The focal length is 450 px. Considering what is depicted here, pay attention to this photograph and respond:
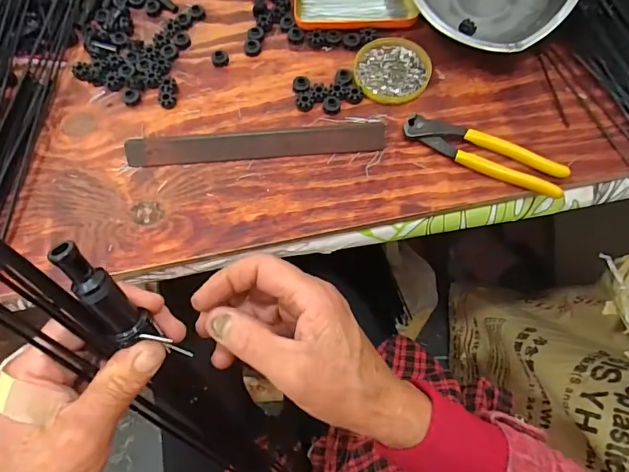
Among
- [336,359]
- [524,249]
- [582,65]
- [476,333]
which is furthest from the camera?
[524,249]

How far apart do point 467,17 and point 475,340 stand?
0.699 meters

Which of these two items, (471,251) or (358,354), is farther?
(471,251)

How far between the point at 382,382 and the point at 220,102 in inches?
14.54

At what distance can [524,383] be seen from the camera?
0.800 m

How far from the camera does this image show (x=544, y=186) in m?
0.440

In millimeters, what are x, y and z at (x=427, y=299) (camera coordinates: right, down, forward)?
(292, 165, 1166)

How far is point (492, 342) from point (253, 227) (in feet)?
2.195

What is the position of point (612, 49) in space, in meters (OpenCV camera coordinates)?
(0.333, -0.208, 0.502)

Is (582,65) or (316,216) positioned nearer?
(316,216)

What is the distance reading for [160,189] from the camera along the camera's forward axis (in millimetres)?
463

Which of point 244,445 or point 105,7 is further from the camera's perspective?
point 105,7

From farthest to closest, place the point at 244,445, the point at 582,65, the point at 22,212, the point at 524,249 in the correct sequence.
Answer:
the point at 524,249 → the point at 582,65 → the point at 22,212 → the point at 244,445

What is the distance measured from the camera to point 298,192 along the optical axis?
45.9 centimetres

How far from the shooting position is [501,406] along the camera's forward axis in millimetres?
484

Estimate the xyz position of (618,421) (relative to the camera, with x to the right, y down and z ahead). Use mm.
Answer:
(400, 244, 592)

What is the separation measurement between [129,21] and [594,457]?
842mm

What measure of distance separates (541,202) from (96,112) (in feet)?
1.624

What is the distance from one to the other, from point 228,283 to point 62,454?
11.5 centimetres

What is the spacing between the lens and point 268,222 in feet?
1.462

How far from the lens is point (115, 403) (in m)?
0.235

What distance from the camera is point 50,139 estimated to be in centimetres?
49.2

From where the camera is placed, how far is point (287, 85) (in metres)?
0.508
